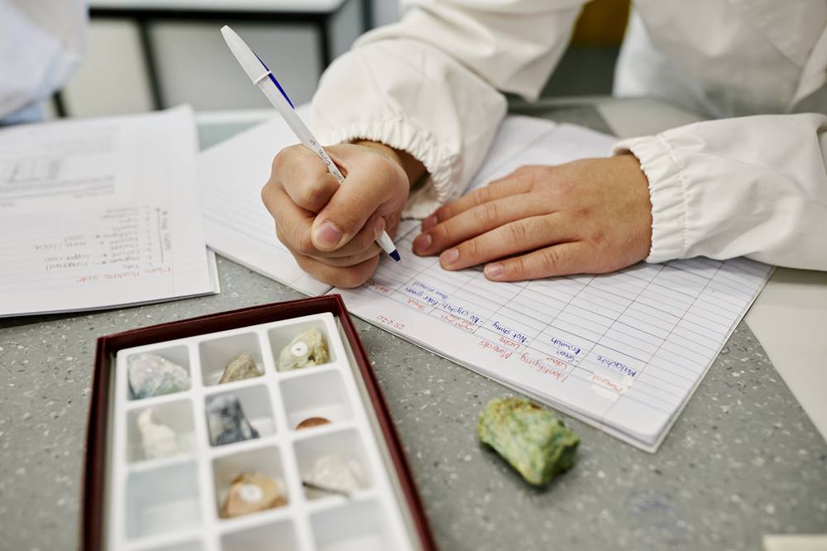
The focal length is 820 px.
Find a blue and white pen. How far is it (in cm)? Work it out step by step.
Location: (289, 112)
Edge pixels: (222, 26), (399, 260)
Apparent span = sqrt((399 - 222)^2 + (260 - 26)^2) = 293 px
Physical span: about 13.9 cm
Depth = focal length * physical span / apparent span = 820 * 13.9 / 293 = 38.9 cm
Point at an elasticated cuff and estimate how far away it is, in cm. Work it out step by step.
Location: (416, 149)
Edge pixels: (358, 122), (459, 194)
Apparent span = sqrt((459 - 358)^2 + (194 - 122)^2) = 124 px
Physical span: about 7.3 cm
Depth = focal length * physical span / apparent span = 820 * 7.3 / 124 = 48.3 cm
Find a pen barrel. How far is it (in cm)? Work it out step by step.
Location: (298, 126)
Edge pixels: (261, 80), (342, 181)
Apparent span = sqrt((342 - 261)^2 + (181 - 80)^2) = 129 px
Physical span: about 6.3 cm
Depth = focal length * physical span / apparent span = 820 * 6.3 / 129 = 40.0 cm
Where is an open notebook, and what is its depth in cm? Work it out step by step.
Location: (518, 323)
Edge pixels: (204, 195), (713, 356)
Apparent span = sqrt((713 - 204)^2 + (356 - 195)^2) = 534 px
Physical span: about 26.5 cm
Depth = focal length * physical span / apparent span = 820 * 26.5 / 534 = 40.7 cm
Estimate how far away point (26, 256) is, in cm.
43.6
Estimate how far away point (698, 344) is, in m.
0.385
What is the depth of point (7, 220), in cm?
46.2
